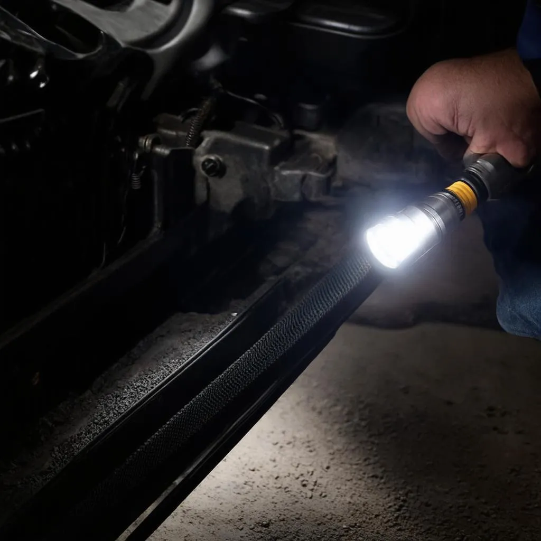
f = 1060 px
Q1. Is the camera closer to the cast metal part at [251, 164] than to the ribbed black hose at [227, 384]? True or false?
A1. false

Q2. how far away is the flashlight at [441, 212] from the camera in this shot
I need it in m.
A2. 0.759 m

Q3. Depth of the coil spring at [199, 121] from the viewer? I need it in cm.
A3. 98.5 cm

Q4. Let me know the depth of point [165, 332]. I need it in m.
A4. 0.975 m

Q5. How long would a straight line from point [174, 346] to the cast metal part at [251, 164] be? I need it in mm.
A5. 188 mm

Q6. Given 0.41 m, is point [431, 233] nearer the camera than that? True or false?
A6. false

